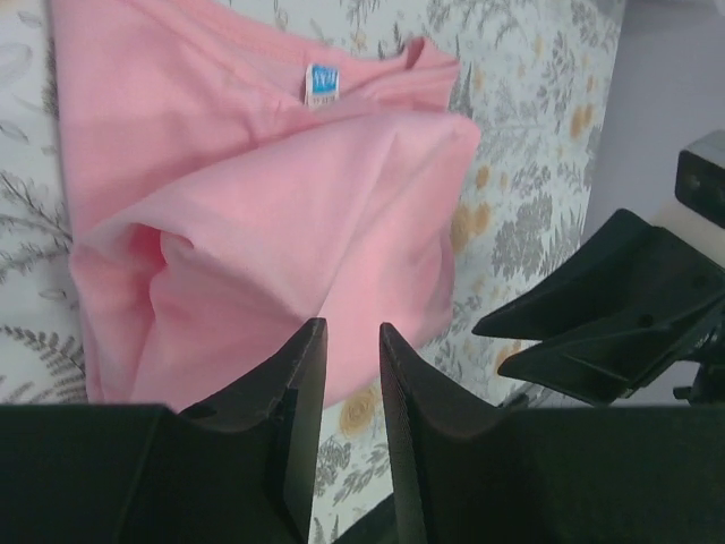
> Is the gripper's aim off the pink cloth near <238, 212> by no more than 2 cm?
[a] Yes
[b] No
b
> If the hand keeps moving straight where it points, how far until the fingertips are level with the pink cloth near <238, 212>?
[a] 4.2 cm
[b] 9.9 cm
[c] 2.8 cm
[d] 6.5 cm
a
